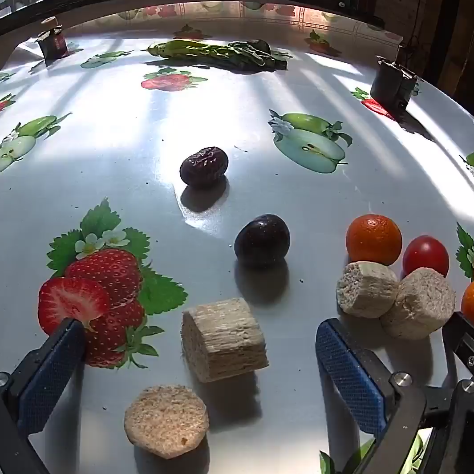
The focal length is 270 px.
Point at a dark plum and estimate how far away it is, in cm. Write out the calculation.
Position in the image: (261, 241)
Endpoints: (235, 252), (289, 233)
Span in pixels = sqrt((289 - 235)^2 + (252 - 233)^2) = 57 px
Actual span: about 2.6 cm
Distance from the camera = focal length * actual span / span in pixels = 270 * 2.6 / 57 = 12.3 cm
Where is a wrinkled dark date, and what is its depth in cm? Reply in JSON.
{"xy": [204, 166], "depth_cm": 14.8}
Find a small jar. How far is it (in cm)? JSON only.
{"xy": [51, 41], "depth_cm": 39.0}
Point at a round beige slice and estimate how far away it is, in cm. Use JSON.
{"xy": [165, 421], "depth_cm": 7.3}
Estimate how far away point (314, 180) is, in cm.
16.8
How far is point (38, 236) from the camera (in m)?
0.141
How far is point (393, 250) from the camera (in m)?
0.109
